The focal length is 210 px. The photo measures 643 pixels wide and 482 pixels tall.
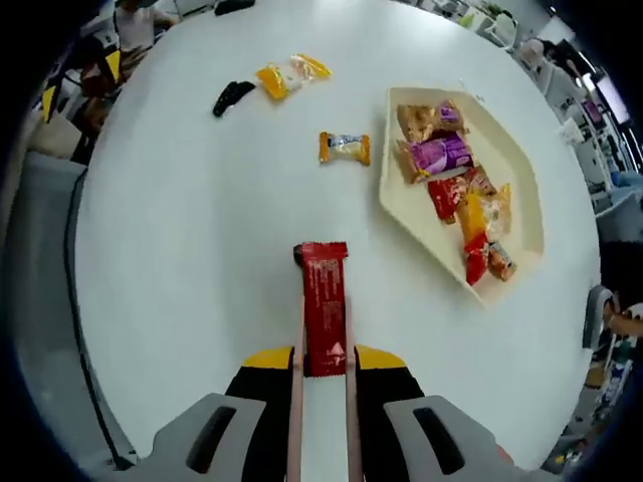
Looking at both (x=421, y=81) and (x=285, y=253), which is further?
(x=421, y=81)

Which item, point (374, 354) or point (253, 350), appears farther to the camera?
point (253, 350)

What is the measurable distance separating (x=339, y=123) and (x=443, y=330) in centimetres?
19.7

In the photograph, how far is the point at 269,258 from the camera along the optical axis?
14.5 centimetres

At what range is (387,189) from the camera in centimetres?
14.9

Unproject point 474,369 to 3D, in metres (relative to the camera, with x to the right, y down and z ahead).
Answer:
(0.144, 0.117, 0.143)

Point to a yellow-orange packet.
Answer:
(292, 73)

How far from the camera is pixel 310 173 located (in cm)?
15.5

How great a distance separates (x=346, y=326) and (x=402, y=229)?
86 mm

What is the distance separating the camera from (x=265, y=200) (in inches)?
5.89

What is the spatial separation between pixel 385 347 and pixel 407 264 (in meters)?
0.065

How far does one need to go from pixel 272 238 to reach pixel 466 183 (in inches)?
6.41

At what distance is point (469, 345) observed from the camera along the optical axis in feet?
0.477

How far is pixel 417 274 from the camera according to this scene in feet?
0.494

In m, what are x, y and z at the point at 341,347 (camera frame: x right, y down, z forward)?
(0.010, 0.060, 0.118)

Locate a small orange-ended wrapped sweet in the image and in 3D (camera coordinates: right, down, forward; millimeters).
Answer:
(345, 148), at (16, -78, 153)

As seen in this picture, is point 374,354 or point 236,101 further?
point 236,101

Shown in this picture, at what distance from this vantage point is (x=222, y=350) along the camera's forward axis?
13.3 centimetres

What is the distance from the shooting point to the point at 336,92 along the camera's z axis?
16.8 cm
